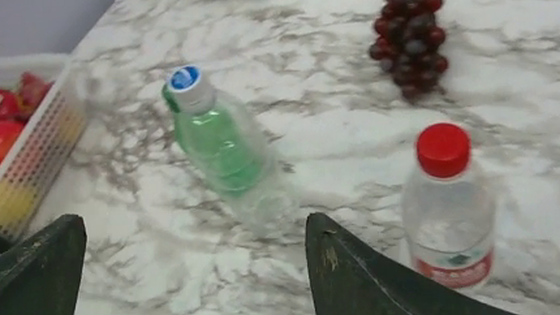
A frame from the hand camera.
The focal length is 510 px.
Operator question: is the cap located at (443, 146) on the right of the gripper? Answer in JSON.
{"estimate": true}
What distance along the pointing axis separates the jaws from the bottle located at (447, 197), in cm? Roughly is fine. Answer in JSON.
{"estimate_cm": 11}
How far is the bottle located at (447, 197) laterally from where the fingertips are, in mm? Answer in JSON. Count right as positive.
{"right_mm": 156}
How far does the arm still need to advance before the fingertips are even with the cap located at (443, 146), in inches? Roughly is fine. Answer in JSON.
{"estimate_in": 5}
